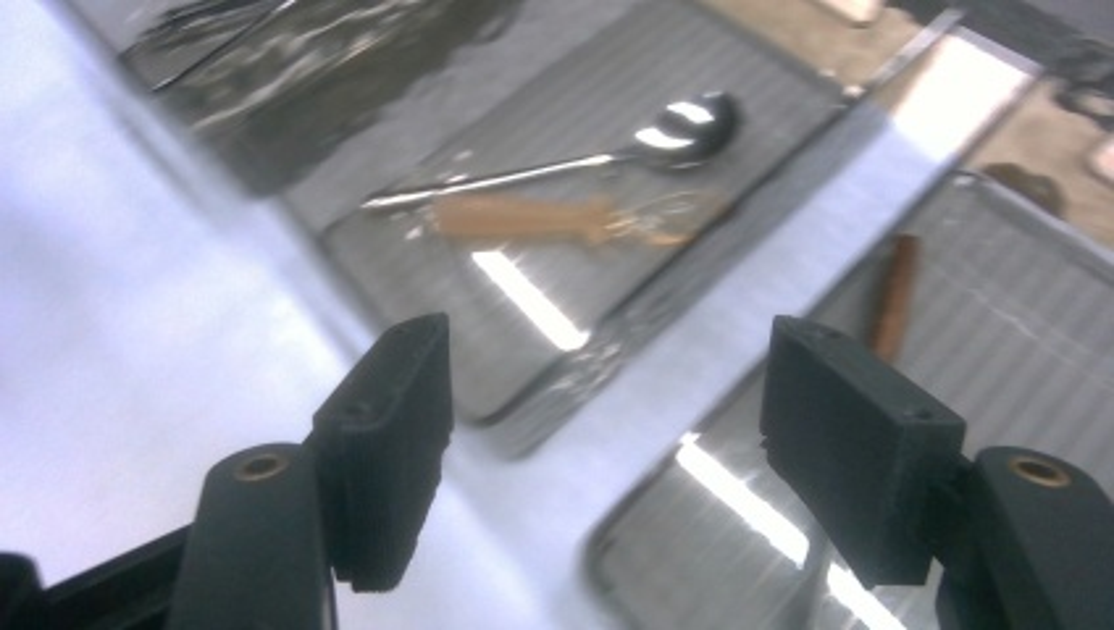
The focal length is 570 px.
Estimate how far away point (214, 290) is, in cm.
27.1
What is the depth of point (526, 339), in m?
0.25
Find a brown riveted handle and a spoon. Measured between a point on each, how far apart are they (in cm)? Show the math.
Brown riveted handle: pixel (468, 216), depth ~ 25.9 cm
Spoon: pixel (689, 132), depth ~ 26.3 cm
Gap across the image ~ 10.8 cm
Depth gap = 26.3 - 25.9 = 0.4 cm
Total distance = sqrt(gap across the image**2 + depth gap**2) = sqrt(10.8**2 + 0.4**2) = 10.8 cm
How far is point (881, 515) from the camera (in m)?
0.07
